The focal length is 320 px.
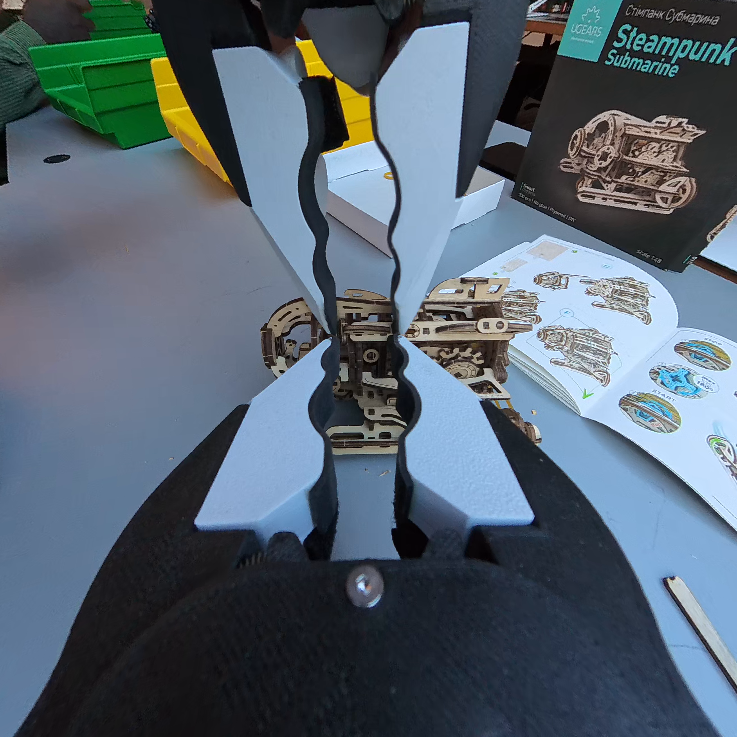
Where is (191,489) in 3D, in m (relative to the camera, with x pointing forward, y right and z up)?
(0.070, -0.039, -0.027)

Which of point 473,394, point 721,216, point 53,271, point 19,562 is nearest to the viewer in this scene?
point 473,394

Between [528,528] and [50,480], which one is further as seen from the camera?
[50,480]

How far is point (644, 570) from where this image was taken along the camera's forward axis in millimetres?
161

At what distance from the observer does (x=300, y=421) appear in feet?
0.29

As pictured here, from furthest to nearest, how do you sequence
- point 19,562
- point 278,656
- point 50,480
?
point 50,480 > point 19,562 > point 278,656

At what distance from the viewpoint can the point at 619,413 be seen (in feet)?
0.68

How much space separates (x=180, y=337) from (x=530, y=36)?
2.31 m

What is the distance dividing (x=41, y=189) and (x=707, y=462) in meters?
0.73

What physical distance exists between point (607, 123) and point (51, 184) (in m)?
0.66

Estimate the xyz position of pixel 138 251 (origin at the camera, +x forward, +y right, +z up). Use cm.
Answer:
(32.8, -23.9, 12.2)

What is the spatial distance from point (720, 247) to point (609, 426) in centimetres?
29.3

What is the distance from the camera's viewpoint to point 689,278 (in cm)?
29.9

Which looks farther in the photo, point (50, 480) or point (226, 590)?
point (50, 480)

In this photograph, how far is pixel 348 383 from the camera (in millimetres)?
172

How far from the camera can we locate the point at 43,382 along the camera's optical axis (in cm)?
23.0

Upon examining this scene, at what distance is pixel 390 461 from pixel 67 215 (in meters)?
0.47

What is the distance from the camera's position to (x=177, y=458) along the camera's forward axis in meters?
0.20

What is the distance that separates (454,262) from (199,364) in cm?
25.2

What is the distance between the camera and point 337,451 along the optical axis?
0.609 ft

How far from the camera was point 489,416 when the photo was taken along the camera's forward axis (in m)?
0.09

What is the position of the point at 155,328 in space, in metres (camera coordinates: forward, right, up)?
(0.261, -0.176, 0.033)

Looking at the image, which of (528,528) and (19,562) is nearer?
(528,528)
